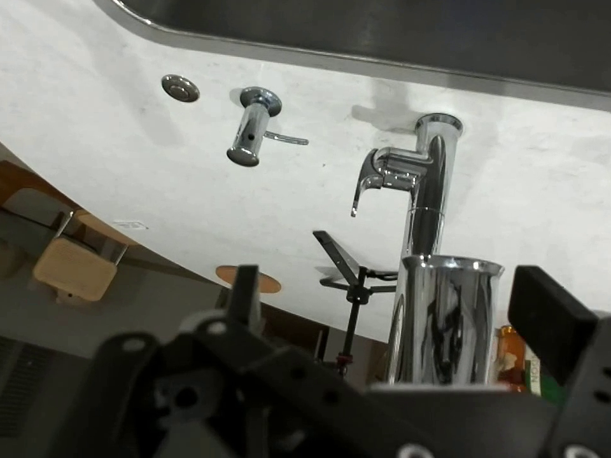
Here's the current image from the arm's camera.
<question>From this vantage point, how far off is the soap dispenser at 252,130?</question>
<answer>about 514 mm</answer>
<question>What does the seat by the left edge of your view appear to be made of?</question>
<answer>It looks like wood with metal legs.</answer>
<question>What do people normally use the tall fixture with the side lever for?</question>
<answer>It is used to run water into the sink.</answer>
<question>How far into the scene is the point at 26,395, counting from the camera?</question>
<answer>about 5715 mm</answer>
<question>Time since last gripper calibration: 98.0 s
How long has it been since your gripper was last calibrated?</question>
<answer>98.0 s</answer>
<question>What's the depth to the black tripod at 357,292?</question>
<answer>about 1019 mm</answer>
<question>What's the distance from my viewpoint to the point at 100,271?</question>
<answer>about 2922 mm</answer>
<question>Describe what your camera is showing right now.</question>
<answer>An upside-down view of a white countertop with a sink, a chrome faucet and a small chrome dispenser, with black gripper parts in front, and a black stand and a chair further back.</answer>
